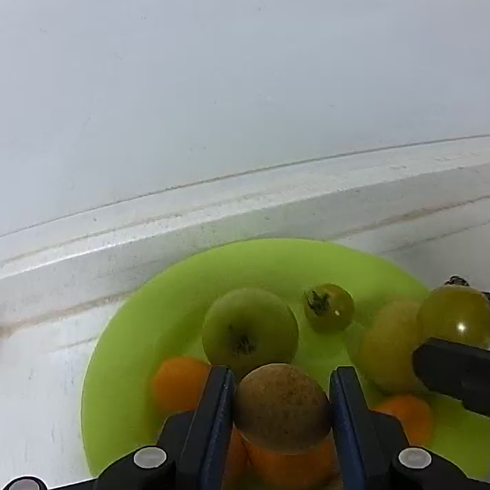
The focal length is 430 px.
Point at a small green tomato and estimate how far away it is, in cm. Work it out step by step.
Location: (328, 306)
Edge pixels: (303, 309), (355, 309)
Apparent span = 355 - 303 = 52 px
Actual span ≈ 3.0 cm
Depth = focal length × actual span / apparent span = 430 × 3.0 / 52 = 24.8 cm
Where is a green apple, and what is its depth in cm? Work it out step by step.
Location: (249, 324)
Edge pixels: (203, 345), (295, 316)
Apparent span = √((295 - 203)² + (345 - 316)²) = 96 px
Actual span ≈ 4.8 cm
Depth = focal length × actual span / apparent span = 430 × 4.8 / 96 = 21.5 cm
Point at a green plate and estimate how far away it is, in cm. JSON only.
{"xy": [119, 376], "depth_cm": 20.9}
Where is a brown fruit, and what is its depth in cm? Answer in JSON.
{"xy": [281, 408], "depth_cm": 10.5}
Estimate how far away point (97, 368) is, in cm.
20.9
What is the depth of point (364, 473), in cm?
7.6
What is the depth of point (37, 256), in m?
0.230
